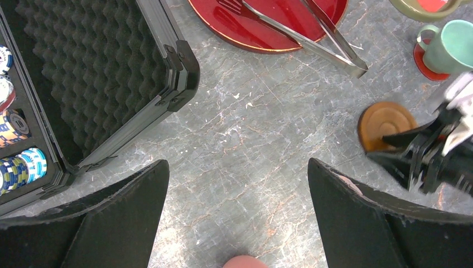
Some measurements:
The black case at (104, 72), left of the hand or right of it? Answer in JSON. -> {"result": "left"}
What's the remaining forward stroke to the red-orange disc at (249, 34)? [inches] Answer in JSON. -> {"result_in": 12.1}
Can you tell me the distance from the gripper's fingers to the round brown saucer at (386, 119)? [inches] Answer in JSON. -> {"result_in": 14.2}
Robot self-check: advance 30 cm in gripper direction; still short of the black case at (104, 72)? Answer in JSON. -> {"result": false}
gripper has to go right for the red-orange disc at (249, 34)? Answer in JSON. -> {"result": true}
